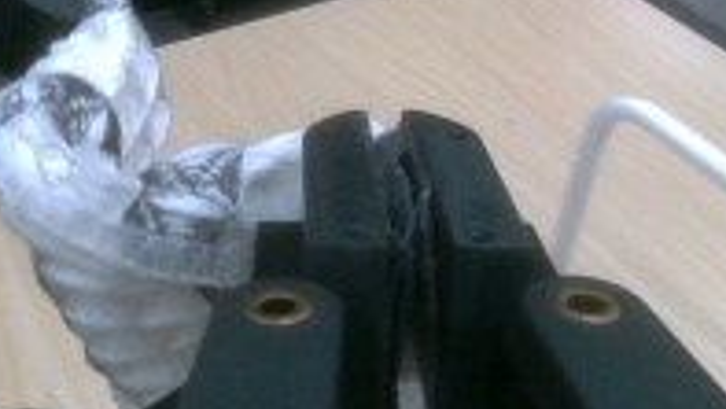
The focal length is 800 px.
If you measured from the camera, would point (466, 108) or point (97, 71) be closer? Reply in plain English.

The closer one is point (97, 71).

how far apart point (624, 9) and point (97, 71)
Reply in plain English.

Approximately 61.9cm.

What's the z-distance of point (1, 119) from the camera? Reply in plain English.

It's roughly 9.6cm from the lens.

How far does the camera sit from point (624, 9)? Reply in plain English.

About 65.3cm.

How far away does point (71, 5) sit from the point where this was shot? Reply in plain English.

Looks like 12.6cm.

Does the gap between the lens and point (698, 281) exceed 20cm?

yes

